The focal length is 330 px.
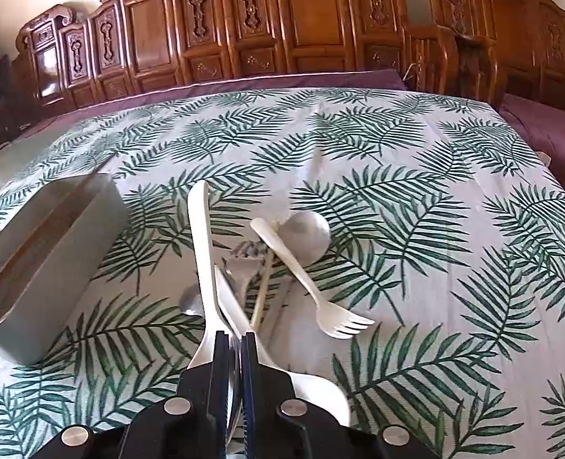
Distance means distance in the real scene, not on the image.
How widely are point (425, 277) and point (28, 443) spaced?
32.2 cm

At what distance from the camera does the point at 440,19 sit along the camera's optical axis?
3.115 feet

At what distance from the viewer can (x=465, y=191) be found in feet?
1.037

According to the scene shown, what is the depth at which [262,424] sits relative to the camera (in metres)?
0.069

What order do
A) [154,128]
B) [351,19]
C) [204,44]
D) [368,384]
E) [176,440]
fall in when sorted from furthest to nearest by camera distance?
[204,44], [351,19], [154,128], [368,384], [176,440]

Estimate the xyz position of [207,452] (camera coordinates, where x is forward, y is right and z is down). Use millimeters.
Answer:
(60, -15, 50)

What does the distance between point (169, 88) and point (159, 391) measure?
4.515 ft

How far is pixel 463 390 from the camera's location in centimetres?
16.3

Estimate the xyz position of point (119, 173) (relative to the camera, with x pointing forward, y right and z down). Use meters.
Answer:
(0.421, -0.229, -0.085)

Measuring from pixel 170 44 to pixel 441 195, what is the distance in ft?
4.308

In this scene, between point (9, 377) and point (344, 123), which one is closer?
point (9, 377)

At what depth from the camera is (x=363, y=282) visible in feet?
0.777

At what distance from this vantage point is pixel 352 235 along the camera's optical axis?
27.6 cm

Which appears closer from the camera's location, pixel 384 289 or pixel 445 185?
pixel 384 289

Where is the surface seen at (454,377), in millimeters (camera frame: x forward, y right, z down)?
(170, 113, 88)

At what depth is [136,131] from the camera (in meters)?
0.549

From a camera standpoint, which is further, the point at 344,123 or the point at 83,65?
the point at 83,65

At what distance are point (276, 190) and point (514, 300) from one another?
0.250 meters

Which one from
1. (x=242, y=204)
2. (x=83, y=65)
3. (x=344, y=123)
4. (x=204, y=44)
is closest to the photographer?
(x=242, y=204)

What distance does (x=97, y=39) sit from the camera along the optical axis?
1203mm

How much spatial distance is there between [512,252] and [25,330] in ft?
1.348

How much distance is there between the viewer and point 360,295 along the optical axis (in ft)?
0.747

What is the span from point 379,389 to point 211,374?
0.415 feet
